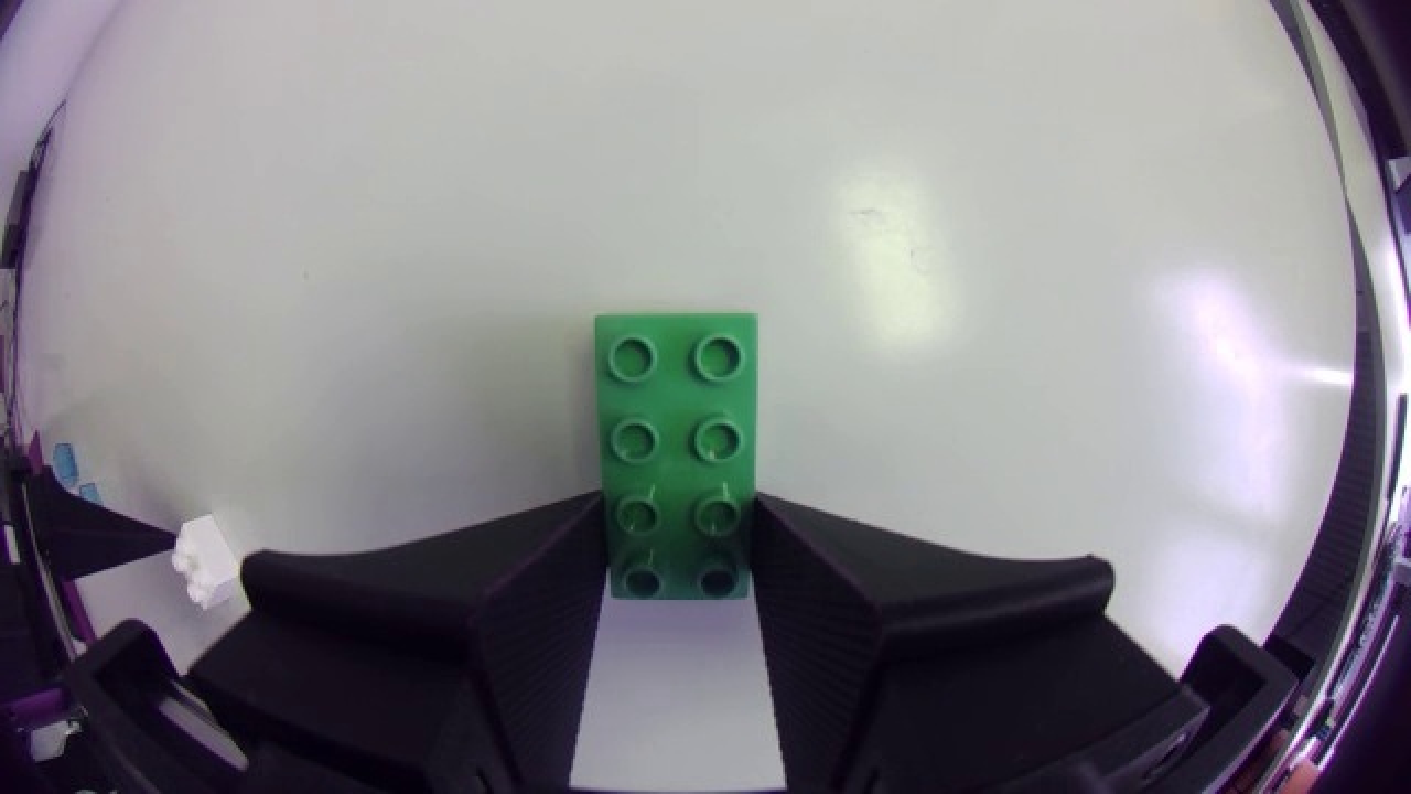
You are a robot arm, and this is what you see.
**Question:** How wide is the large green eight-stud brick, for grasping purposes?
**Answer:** 3.3 cm

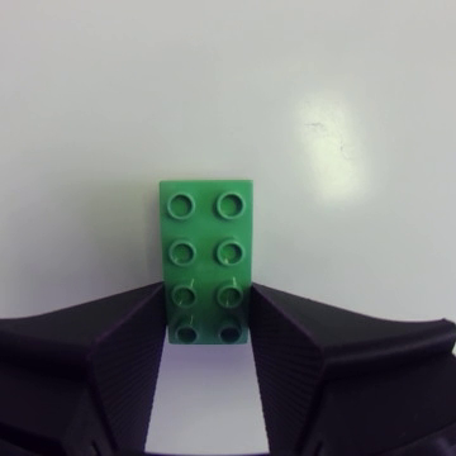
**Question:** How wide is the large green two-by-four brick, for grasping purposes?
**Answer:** 3.3 cm

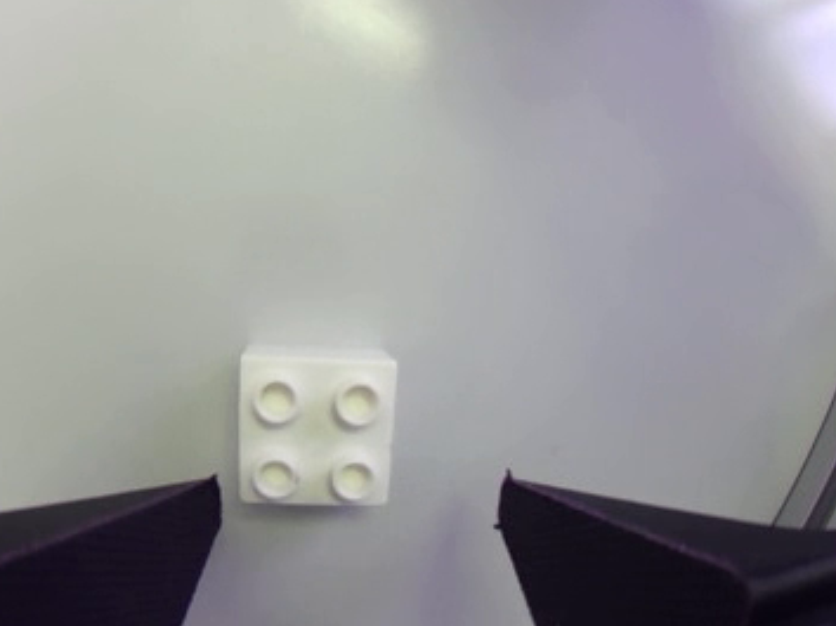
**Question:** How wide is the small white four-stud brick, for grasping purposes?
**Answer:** 3.5 cm

